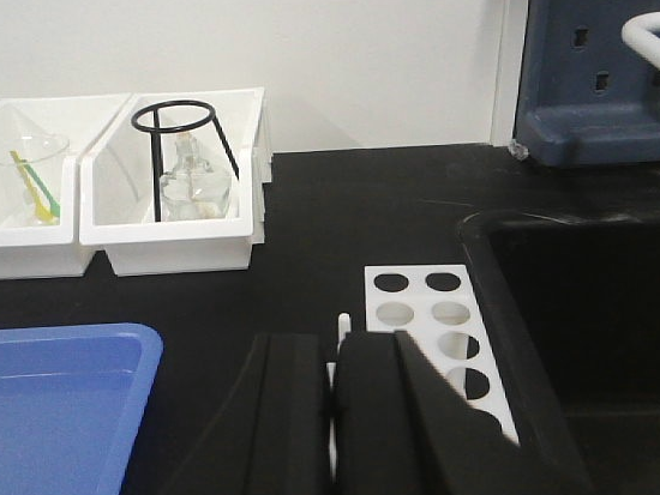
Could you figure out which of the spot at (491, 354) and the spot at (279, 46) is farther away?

the spot at (279, 46)

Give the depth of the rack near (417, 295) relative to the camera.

38.1 cm

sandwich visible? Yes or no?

no

